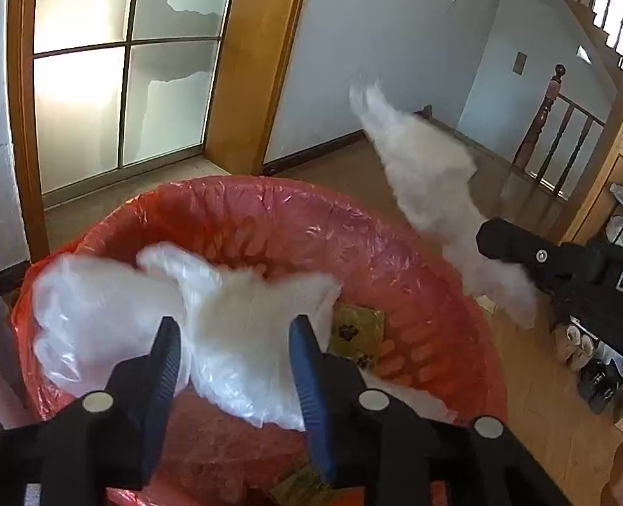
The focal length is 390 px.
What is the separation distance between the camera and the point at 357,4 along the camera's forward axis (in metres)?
1.577

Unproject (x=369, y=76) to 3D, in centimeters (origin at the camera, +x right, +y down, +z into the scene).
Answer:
(37.1, -100.2, 210.0)

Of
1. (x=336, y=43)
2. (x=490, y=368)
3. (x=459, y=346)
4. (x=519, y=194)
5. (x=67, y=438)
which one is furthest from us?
(x=519, y=194)

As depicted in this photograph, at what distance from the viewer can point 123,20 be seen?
99.6 cm

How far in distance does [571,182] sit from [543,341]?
2.793 meters

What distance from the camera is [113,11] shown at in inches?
37.18

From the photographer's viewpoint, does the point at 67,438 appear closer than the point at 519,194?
Yes

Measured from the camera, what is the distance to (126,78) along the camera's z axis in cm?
115.0

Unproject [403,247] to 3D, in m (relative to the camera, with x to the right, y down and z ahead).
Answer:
(0.077, -0.004, 0.319)

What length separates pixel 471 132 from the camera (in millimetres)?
4770

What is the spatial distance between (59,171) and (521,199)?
10.694 ft

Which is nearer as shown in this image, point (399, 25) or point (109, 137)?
point (109, 137)

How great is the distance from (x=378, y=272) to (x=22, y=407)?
0.282 metres

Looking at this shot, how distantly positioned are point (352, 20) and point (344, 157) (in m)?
0.804

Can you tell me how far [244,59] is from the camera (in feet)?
4.588

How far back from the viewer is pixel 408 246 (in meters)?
0.317

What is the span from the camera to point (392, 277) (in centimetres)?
33.0

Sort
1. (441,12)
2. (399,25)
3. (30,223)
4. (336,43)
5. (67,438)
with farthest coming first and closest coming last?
(441,12) → (399,25) → (336,43) → (30,223) → (67,438)

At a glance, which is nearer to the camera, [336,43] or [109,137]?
[109,137]

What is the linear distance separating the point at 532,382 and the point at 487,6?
444.1cm

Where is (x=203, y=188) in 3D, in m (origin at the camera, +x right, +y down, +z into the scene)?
(-0.081, -0.049, 0.287)

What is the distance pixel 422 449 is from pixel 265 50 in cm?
150.7

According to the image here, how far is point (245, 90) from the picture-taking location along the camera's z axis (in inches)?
57.55
